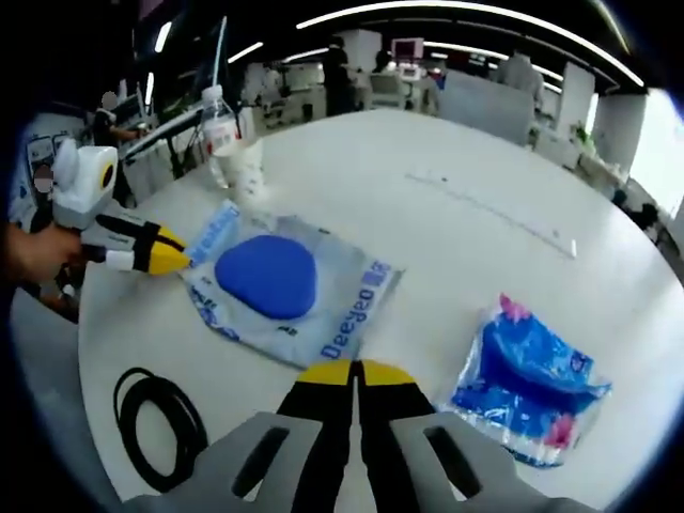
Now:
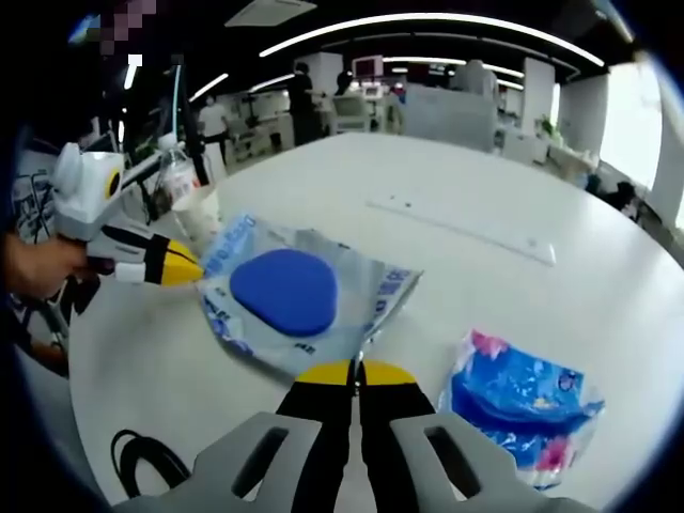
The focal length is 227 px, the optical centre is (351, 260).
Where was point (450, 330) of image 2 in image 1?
[477, 294]
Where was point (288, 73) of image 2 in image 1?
[323, 46]
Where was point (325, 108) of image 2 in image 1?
[360, 84]
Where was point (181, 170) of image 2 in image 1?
[223, 121]
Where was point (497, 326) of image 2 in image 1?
[520, 298]
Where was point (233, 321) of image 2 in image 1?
moved
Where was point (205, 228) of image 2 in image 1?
[245, 175]
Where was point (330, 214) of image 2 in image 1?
[369, 177]
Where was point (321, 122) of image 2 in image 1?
[354, 98]
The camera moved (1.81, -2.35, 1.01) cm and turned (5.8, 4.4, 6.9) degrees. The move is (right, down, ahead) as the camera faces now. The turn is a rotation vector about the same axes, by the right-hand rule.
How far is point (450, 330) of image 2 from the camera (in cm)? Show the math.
Match in image 1: (477, 294)
Lens distortion: too large to triangulate
Depth by eye: about 17.0 cm
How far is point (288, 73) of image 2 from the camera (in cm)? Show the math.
Match in image 1: (323, 46)
Lens distortion: too large to triangulate
Depth by eye: about 377.8 cm
